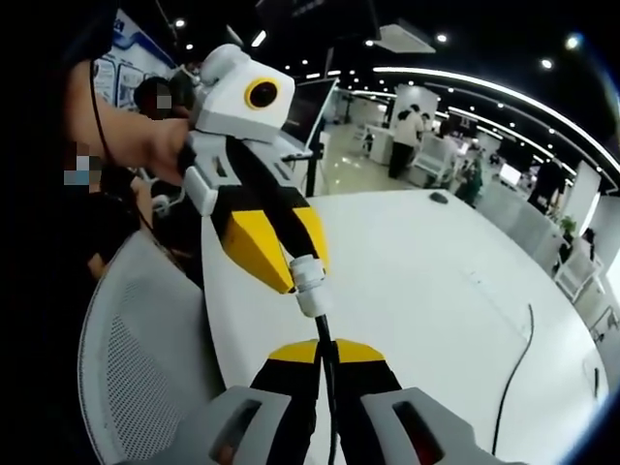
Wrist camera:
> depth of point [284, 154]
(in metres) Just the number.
0.532
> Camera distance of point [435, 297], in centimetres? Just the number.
37.5
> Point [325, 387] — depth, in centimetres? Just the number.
22.5
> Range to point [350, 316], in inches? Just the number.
12.9
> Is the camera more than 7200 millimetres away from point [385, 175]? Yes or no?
no
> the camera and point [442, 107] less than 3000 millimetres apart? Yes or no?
no
